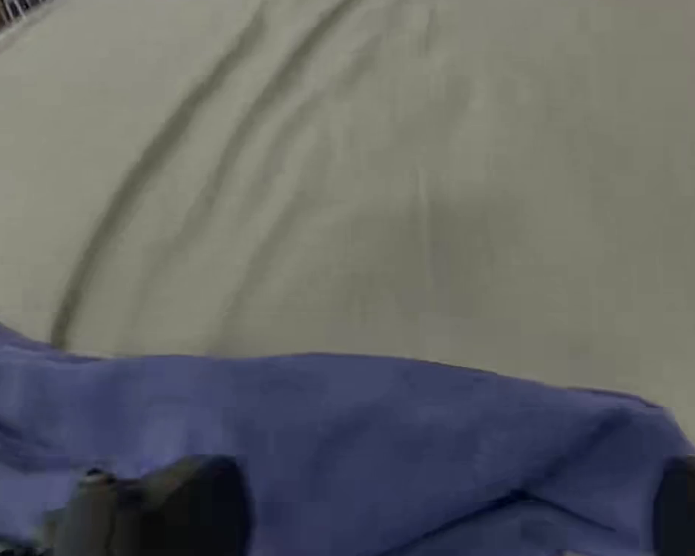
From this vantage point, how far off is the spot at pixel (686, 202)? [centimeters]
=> about 15.7 cm
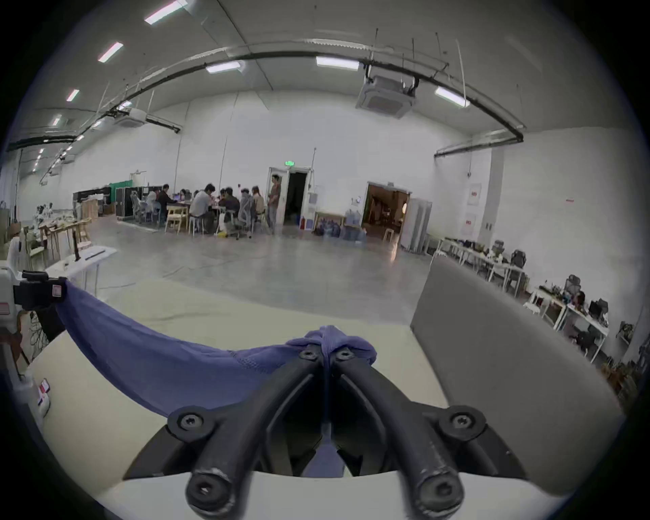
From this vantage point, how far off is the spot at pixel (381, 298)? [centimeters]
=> about 266.5 cm
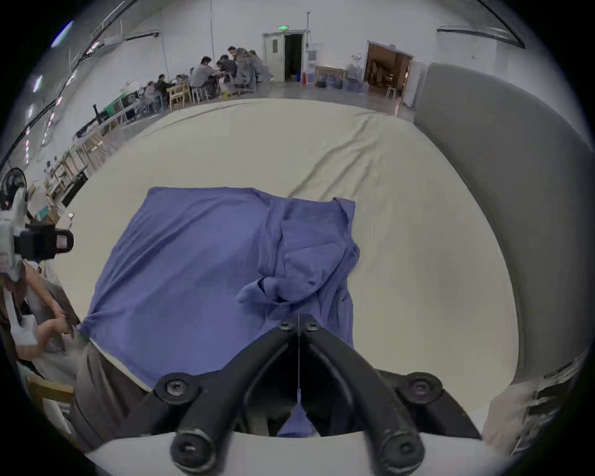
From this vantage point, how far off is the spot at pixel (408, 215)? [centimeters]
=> about 34.5 cm
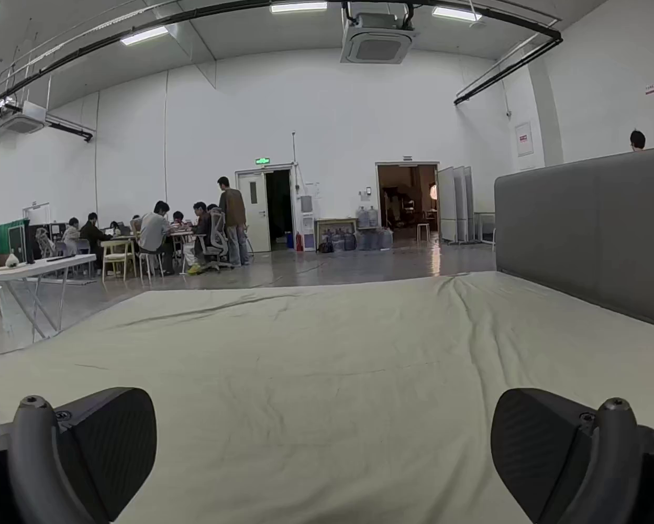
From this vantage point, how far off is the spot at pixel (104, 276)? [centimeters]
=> about 451.6 cm
